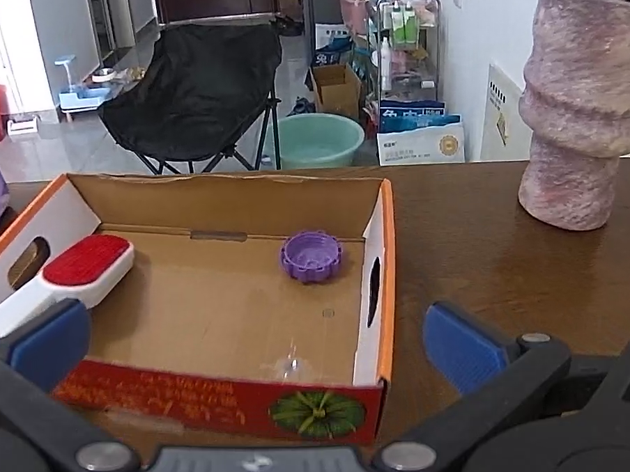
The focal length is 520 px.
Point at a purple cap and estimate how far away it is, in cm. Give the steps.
Pixel: (309, 256)
Edge pixels: (280, 256), (341, 256)
Apparent size = 341 - 280 = 61 px
Physical size ~ 5.3 cm
Depth = focal length * physical size / apparent size = 520 * 5.3 / 61 = 45.2 cm
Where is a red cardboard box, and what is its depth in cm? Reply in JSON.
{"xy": [205, 337], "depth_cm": 40.2}
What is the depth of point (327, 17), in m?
2.915
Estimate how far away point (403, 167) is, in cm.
60.5
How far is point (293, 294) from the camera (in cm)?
43.6
